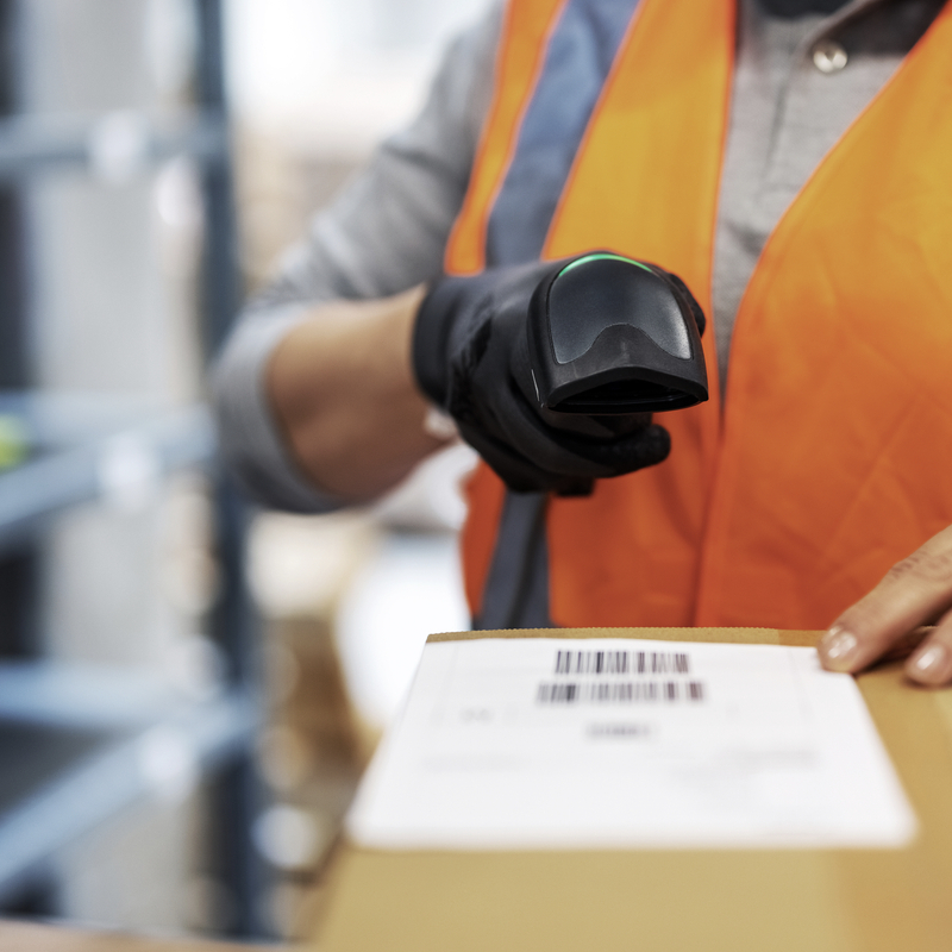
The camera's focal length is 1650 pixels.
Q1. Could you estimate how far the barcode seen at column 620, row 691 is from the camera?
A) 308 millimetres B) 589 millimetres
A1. B) 589 millimetres

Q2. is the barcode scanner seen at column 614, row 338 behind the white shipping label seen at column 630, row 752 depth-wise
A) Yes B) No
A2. A) Yes

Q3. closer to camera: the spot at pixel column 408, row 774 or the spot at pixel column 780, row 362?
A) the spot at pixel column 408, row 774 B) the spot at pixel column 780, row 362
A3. A) the spot at pixel column 408, row 774

